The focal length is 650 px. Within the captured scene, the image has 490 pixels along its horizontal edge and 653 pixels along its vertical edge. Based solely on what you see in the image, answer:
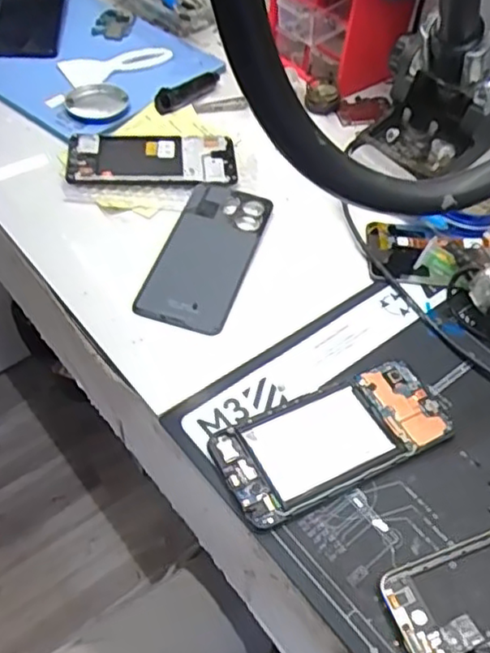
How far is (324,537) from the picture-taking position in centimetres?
40.1

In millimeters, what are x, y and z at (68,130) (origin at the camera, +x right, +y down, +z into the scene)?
(-173, -192, 634)

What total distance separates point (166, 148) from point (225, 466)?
0.342 meters

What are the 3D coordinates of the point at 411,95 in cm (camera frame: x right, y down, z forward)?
(16.1, -22.3, 62.7)

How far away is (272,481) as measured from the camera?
16.27 inches

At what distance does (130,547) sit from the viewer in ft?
3.840

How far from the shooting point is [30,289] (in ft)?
1.871

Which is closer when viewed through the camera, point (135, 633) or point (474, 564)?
point (474, 564)

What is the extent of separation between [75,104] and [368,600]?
0.534 m

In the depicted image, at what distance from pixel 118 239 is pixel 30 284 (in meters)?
0.483

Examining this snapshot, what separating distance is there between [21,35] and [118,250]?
0.339 meters

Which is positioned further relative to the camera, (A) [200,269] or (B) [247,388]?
(A) [200,269]

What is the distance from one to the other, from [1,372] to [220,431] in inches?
38.83

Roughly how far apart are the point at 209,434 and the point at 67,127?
0.367 m

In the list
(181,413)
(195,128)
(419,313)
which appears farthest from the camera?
(195,128)

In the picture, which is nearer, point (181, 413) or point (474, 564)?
point (474, 564)

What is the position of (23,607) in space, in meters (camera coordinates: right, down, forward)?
(-0.372, 0.472, 1.089)

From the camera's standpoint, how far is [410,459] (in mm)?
436

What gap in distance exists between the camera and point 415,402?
0.461m

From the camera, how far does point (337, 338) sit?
0.503 m

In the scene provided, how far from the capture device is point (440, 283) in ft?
1.773

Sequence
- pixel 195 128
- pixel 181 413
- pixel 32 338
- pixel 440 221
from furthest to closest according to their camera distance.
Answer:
1. pixel 32 338
2. pixel 195 128
3. pixel 440 221
4. pixel 181 413

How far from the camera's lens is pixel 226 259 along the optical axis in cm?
53.4
